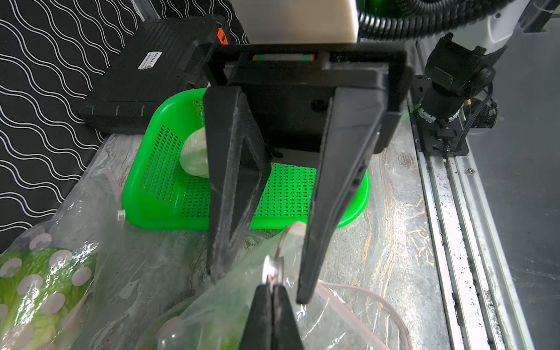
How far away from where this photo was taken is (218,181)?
106mm

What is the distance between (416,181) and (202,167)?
377 millimetres

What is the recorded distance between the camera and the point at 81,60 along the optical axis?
52.0 centimetres

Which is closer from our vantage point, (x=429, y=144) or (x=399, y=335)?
(x=399, y=335)

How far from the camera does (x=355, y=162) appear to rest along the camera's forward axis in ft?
0.300

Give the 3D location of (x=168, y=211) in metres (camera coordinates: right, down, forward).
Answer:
(-0.208, 0.064, 0.409)

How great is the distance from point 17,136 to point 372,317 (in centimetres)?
69.6

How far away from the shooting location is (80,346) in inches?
13.39

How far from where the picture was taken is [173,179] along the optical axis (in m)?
0.432

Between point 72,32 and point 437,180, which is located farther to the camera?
point 72,32

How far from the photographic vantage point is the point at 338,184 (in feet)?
0.299

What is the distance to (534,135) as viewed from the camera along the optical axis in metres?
0.409

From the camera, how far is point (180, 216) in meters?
0.416

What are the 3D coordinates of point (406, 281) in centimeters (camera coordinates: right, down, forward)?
(18.3, 14.5, 33.0)

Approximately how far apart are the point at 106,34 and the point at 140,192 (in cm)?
49.3

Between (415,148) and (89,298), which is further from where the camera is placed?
(415,148)

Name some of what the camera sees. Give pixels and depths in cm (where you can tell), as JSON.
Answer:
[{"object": "clear zip-top bag", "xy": [209, 315]}, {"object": "green perforated basket", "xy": [154, 178], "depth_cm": 39.1}, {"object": "black carrying case", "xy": [139, 74], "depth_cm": 53.2}]

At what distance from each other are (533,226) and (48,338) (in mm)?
702
